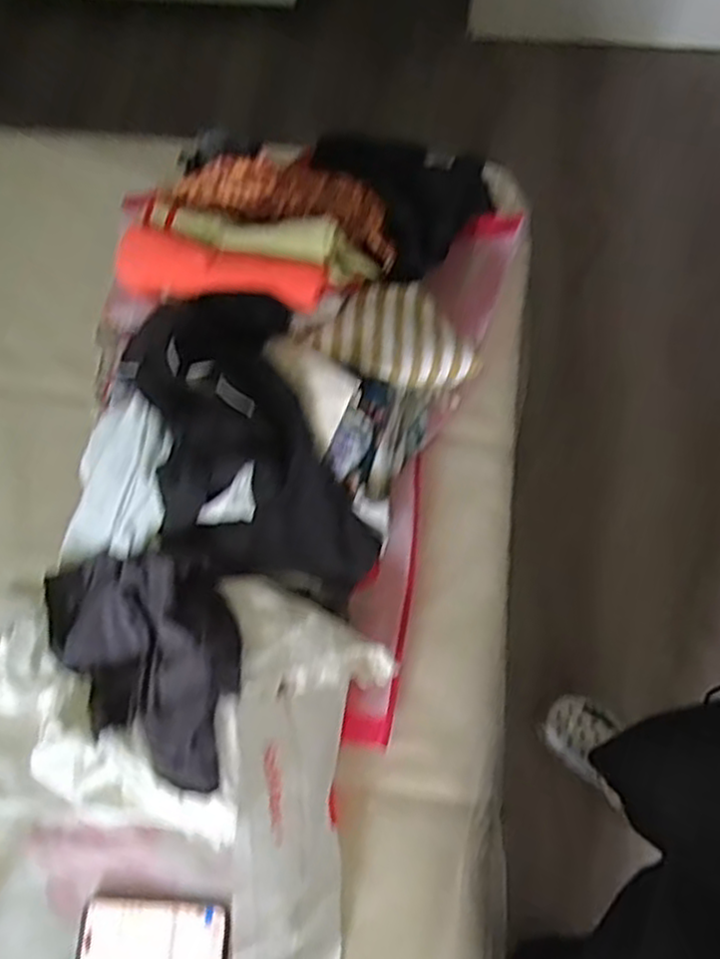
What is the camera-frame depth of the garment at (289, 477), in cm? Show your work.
Edge pixels: (209, 296), (340, 613)
True span across the line of sight ≈ 37.6 cm
Apparent span = √((340 - 209)² + (613 - 296)²) = 343 px
Focal length ≈ 750 px
Distance from the camera = focal length × true span / apparent span = 750 × 37.6 / 343 = 82.2 cm
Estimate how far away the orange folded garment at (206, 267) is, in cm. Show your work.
Edge pixels: (116, 256), (319, 301)
True span across the line of sight ≈ 23.4 cm
Apparent span = √((319 - 116)² + (301 - 256)²) = 208 px
Distance from the camera = focal length × true span / apparent span = 750 × 23.4 / 208 = 84.4 cm
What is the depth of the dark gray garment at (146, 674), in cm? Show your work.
Edge pixels: (169, 553), (170, 784)
True span across the line of sight ≈ 24.6 cm
Apparent span = √((170 - 169)² + (784 - 553)²) = 231 px
Distance from the camera = focal length × true span / apparent span = 750 × 24.6 / 231 = 79.9 cm
